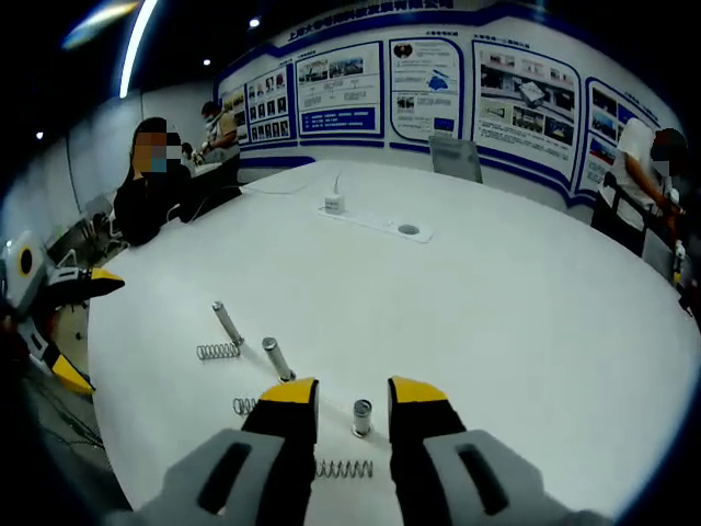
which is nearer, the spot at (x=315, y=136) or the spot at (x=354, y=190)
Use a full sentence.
Of the spot at (x=315, y=136) and the spot at (x=354, y=190), the one in front from the camera's view is the spot at (x=354, y=190).
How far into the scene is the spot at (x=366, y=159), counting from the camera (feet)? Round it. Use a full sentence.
Measured from the camera, the spot at (x=366, y=159) is 7 ft away.
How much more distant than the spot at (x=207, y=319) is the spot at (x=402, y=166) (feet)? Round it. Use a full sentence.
The camera's distance to the spot at (x=402, y=166) is greater than its distance to the spot at (x=207, y=319) by 6 ft.
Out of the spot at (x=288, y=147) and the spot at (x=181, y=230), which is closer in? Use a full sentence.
Of the spot at (x=288, y=147) and the spot at (x=181, y=230), the lower depth value goes to the spot at (x=181, y=230).
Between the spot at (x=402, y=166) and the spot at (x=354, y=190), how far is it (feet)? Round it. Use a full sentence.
The spot at (x=402, y=166) lies at a distance from the spot at (x=354, y=190) of about 6 ft.
